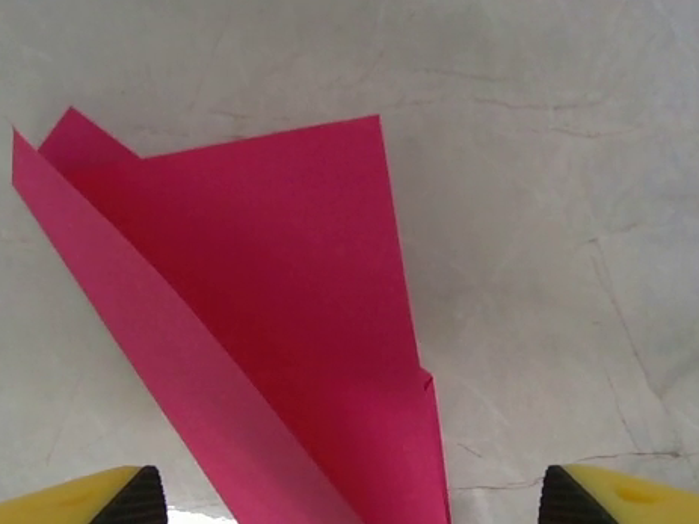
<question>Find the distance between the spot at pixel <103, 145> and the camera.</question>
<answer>Around 12.0 centimeters.</answer>
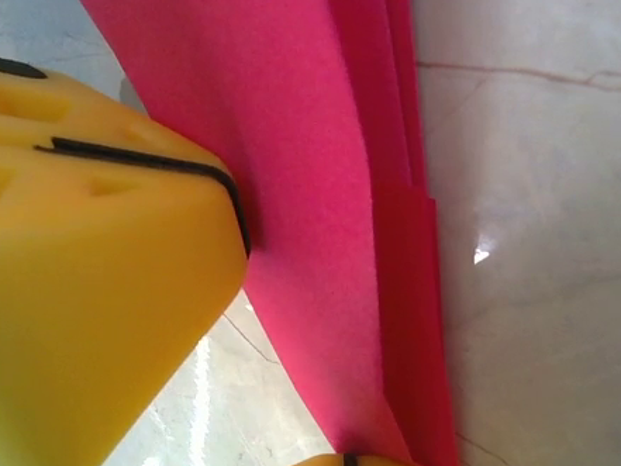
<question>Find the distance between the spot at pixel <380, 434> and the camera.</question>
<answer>Around 7.9 centimeters.</answer>
